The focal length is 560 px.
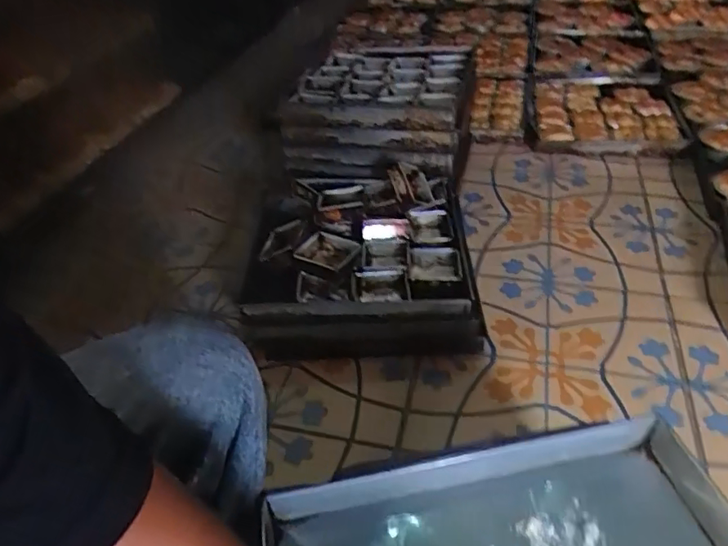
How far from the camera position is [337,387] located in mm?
1125

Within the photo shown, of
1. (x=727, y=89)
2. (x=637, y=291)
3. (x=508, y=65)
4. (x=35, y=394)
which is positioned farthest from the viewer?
(x=508, y=65)

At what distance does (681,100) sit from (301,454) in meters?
1.679

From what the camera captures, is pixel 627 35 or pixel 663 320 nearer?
pixel 663 320

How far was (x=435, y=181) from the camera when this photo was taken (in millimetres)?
1407

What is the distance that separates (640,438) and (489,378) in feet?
1.503

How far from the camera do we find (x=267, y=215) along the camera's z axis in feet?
4.636

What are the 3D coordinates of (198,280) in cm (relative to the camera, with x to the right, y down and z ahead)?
(-44.5, 2.1, 149.3)

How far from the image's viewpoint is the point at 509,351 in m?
1.141

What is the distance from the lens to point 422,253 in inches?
48.22

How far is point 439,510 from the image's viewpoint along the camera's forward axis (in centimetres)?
62.0

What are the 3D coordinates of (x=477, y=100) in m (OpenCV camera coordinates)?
(0.387, -0.586, 1.901)

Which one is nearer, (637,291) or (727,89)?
(637,291)

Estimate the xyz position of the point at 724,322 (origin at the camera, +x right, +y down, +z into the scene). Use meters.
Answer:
(0.754, 0.103, 1.168)

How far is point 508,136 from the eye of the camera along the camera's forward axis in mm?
1761

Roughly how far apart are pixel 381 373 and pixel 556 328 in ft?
1.265

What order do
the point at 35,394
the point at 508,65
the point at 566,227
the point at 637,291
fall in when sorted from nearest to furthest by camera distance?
the point at 35,394, the point at 637,291, the point at 566,227, the point at 508,65

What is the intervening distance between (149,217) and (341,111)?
737 mm

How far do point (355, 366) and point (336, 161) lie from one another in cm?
60.7

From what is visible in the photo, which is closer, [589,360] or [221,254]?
[589,360]

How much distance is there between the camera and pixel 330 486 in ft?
1.935

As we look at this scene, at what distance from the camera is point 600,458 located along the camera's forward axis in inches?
25.40

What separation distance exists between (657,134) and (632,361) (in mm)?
823
